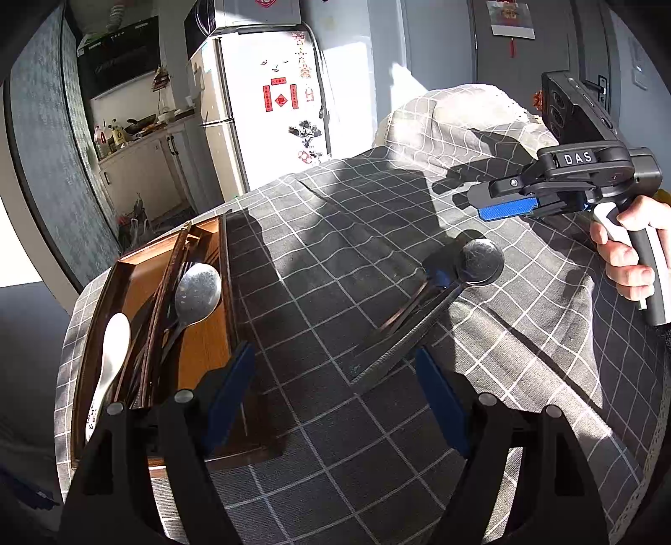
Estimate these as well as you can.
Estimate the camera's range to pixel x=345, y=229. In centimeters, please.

~28.5 cm.

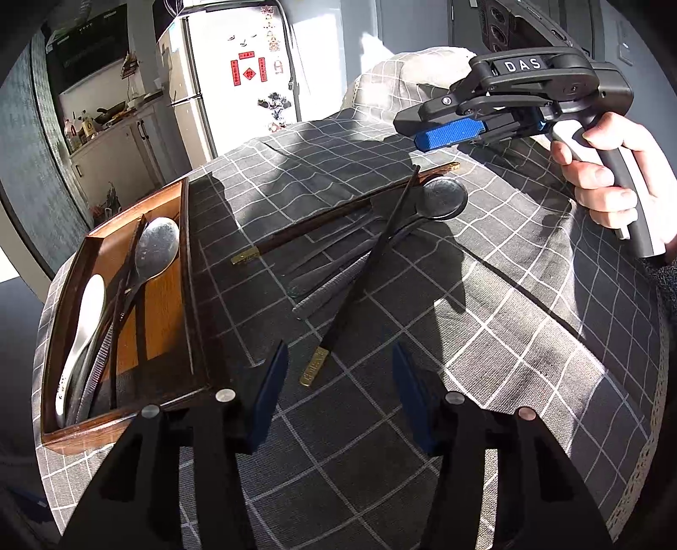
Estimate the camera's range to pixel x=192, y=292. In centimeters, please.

~14.1 cm.

